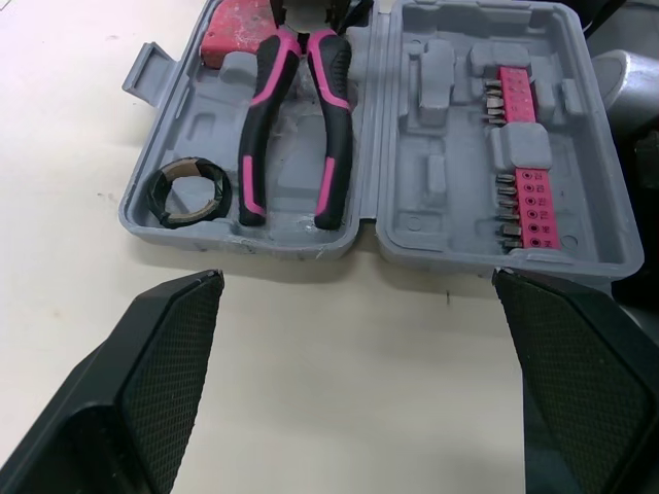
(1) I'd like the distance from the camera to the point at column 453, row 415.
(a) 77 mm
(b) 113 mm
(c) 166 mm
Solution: c
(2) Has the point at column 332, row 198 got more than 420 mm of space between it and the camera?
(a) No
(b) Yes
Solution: a
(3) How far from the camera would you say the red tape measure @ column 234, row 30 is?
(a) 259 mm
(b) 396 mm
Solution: a
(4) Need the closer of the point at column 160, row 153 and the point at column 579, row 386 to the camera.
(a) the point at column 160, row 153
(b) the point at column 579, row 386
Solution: b
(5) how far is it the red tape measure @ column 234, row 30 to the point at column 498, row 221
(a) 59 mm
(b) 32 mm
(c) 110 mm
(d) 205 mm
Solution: d
